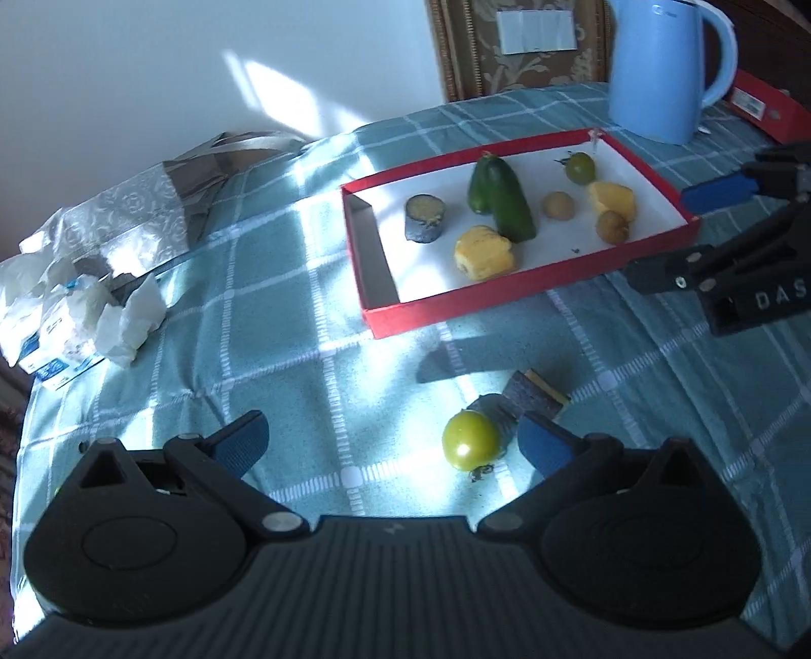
Q1. Ranking the objects by how close they appear to the image's bottom edge, closest first, does the green tomato @ (471, 440) rank above the small cucumber @ (505, 195)?
A1. yes

Q2. Is `depth(the small cucumber @ (505, 195)) - depth(the green tomato @ (471, 440))` positive or negative?
A2. positive

Q3. If a grayscale depth render shows close things white and distant things black, which would be blacker, the small cucumber @ (505, 195) or the green tomato @ (471, 440)?
A3. the small cucumber

